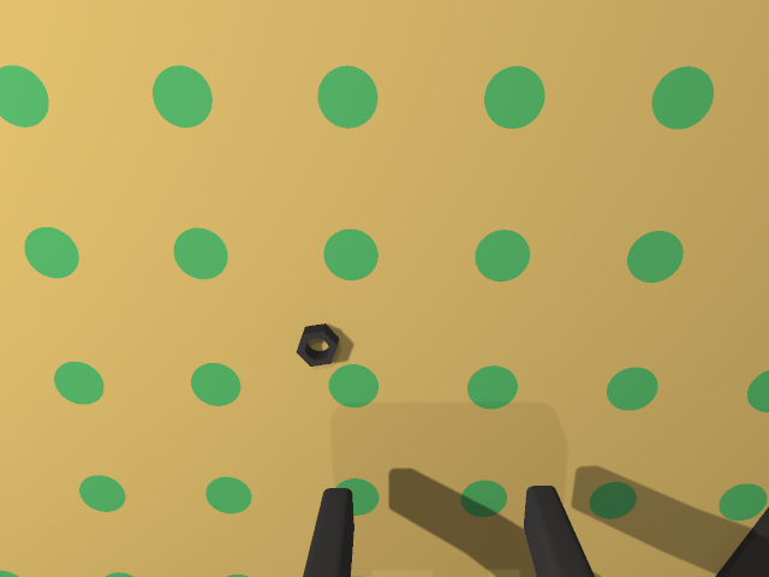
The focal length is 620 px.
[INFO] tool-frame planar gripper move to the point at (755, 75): right by 2.7 inches; up by 4.2 inches
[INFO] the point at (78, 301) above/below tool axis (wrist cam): up by 1.9 inches
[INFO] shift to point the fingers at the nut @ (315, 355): left by 1.3 inches; up by 1.4 inches
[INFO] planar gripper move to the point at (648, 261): right by 2.1 inches; up by 2.4 inches
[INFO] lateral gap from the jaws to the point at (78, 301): left by 3.7 inches
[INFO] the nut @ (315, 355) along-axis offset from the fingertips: 0.7 inches
